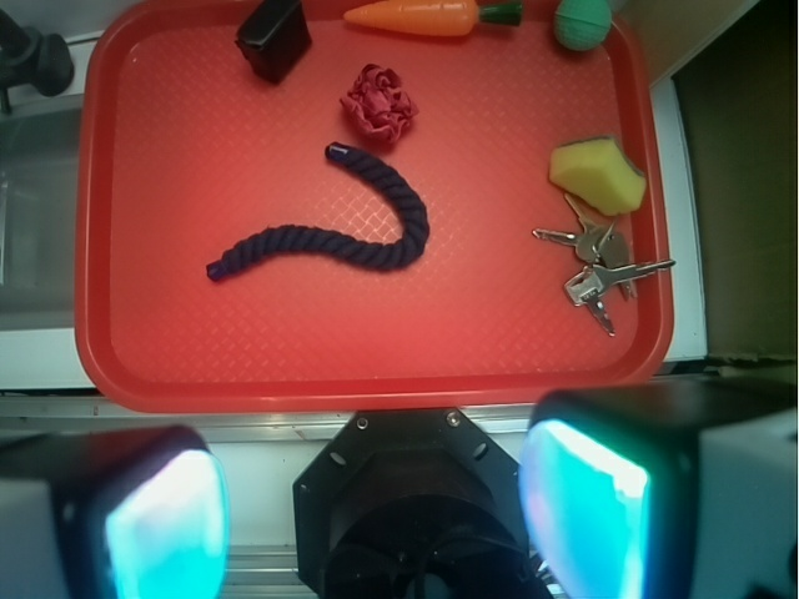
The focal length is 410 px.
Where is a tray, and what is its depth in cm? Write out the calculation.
Location: (126, 323)
Endpoints: (79, 206), (662, 206)
Apparent span = 662 - 79 = 583 px
True span ~ 40.4 cm
Depth = focal length * true span / apparent span = 410 * 40.4 / 583 = 28.4 cm
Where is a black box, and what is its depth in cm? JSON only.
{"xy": [274, 38], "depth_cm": 25.5}
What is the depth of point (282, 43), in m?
0.264
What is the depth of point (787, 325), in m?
0.239
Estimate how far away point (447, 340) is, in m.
0.282
